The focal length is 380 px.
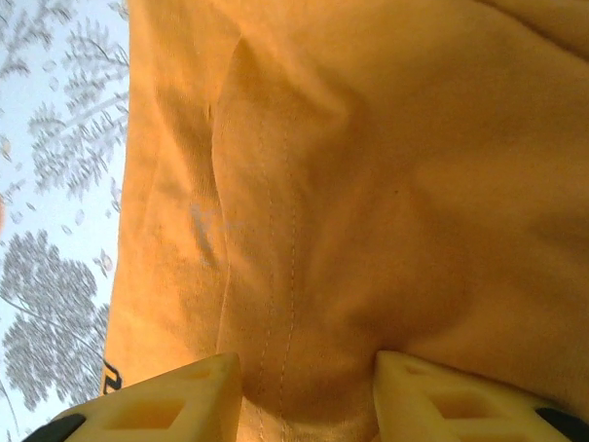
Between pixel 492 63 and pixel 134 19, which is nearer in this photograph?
pixel 492 63

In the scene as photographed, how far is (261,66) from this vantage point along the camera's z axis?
0.115 m

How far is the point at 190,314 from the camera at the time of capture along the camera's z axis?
12.6 centimetres

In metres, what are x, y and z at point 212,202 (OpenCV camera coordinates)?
(-0.026, -0.006, 0.123)

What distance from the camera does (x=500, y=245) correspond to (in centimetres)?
8.2

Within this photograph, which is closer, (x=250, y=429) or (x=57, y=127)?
(x=250, y=429)

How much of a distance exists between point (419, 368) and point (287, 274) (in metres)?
0.041

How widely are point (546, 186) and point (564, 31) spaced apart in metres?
0.034

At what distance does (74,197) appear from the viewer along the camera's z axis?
0.587ft

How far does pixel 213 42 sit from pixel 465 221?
0.098 metres

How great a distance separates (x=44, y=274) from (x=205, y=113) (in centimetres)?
13.1

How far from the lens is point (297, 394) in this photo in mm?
99

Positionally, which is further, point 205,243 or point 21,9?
point 21,9

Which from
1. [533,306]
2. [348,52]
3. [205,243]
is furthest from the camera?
[205,243]

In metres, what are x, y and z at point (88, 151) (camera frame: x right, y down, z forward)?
(-0.094, -0.032, 0.174)

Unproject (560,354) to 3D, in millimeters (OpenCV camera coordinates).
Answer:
(53, 27, 74)

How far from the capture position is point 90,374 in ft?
0.550

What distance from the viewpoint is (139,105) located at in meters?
0.148

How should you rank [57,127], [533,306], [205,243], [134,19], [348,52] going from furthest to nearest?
[57,127], [134,19], [205,243], [348,52], [533,306]

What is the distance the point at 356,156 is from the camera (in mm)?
99

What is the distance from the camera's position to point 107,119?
0.167 m

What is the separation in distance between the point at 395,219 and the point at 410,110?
0.027 meters

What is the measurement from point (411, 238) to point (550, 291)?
3.1 cm
